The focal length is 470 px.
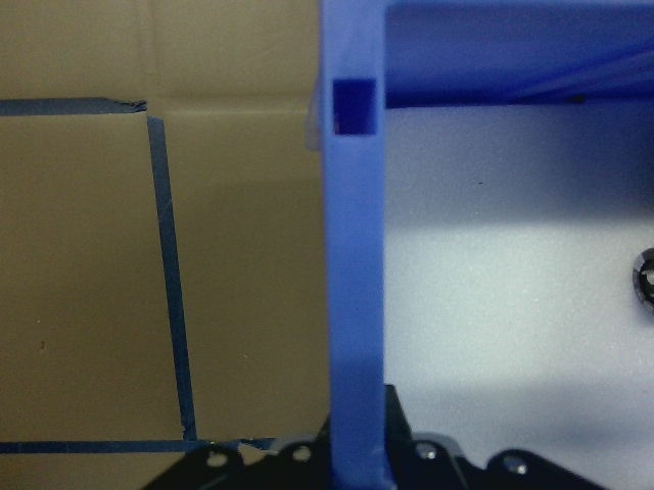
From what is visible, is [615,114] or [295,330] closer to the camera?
[615,114]

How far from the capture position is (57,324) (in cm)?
31.6

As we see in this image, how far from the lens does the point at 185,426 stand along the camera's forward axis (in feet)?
1.09

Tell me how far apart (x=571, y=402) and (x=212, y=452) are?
17.2 centimetres

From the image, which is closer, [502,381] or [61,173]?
[502,381]

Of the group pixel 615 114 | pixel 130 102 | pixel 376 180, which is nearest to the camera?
pixel 376 180

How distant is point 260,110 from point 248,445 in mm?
230

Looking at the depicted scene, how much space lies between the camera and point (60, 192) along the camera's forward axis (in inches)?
11.68

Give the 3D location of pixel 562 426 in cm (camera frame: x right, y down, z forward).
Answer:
(10.5, 8.3, 21.5)

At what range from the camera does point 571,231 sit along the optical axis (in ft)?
0.66

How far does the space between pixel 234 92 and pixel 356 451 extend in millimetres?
237

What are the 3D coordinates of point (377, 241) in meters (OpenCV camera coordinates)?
(0.008, -0.001, 0.085)

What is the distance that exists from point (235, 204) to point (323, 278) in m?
0.07

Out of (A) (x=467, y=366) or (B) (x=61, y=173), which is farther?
(B) (x=61, y=173)

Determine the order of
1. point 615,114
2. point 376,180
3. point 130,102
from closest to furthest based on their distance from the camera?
point 376,180, point 615,114, point 130,102

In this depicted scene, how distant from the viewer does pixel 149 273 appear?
308mm

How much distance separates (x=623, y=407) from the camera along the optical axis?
8.40 inches

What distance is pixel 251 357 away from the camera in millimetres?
320

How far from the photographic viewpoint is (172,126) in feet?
0.95

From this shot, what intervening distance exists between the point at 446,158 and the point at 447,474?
129 millimetres

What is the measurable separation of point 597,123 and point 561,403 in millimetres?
124

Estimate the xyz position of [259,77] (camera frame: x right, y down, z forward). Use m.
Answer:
(-0.043, -0.100, 0.282)

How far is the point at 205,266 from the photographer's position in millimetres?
307
